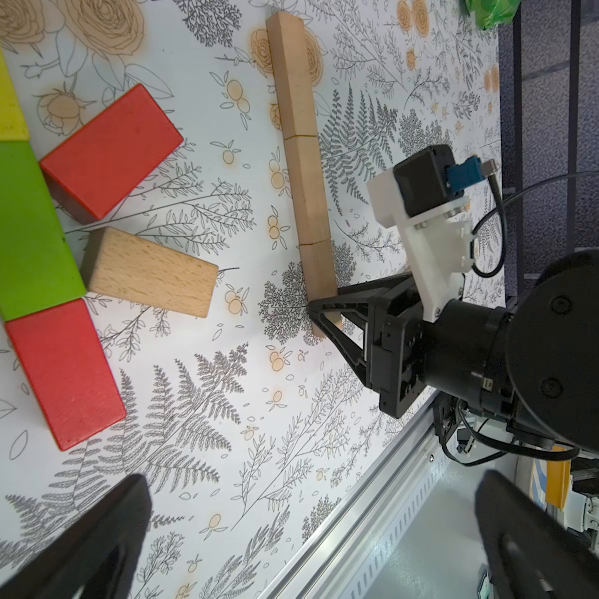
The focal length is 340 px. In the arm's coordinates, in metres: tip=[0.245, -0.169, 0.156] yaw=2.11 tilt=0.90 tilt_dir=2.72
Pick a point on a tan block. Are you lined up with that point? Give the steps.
Tan block: at (151, 280)
Where the gripper would land if lowered straight down: (134, 390)
Gap right in the picture ~ -0.004 m
Gap up in the picture ~ 0.058 m
Picture right, in the arm's axes = (cos(yaw), sin(yaw)) = (cos(2.11), sin(2.11)) = (-0.513, 0.858)
Picture up, in the arm's axes = (-sin(yaw), cos(yaw)) = (-0.858, -0.513)
Move = gap right * picture right + gap up * picture up = -0.004 * (-0.513, 0.858) + 0.058 * (-0.858, -0.513) = (-0.048, -0.033) m
Target = tip + move = (0.245, -0.169) + (-0.048, -0.033) = (0.197, -0.202) m
Distance to move = sqrt((-0.048)**2 + (-0.033)**2) = 0.058 m
Lined up (within 0.02 m)? 0.058 >= 0.02, so no
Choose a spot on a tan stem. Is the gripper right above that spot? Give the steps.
Tan stem: at (303, 155)
Where the gripper would land if lowered straight down: (134, 390)
Gap right in the picture ~ 0.111 m
Gap up in the picture ~ 0.149 m
Picture right, in the arm's axes = (cos(yaw), sin(yaw)) = (cos(2.11), sin(2.11)) = (-0.513, 0.858)
Picture up, in the arm's axes = (-sin(yaw), cos(yaw)) = (-0.858, -0.513)
Move = gap right * picture right + gap up * picture up = 0.111 * (-0.513, 0.858) + 0.149 * (-0.858, -0.513) = (-0.185, 0.019) m
Target = tip + move = (0.245, -0.169) + (-0.185, 0.019) = (0.060, -0.150) m
Distance to move = sqrt((-0.185)**2 + 0.019**2) = 0.186 m
Lined up (within 0.02 m)? 0.186 >= 0.02, so no
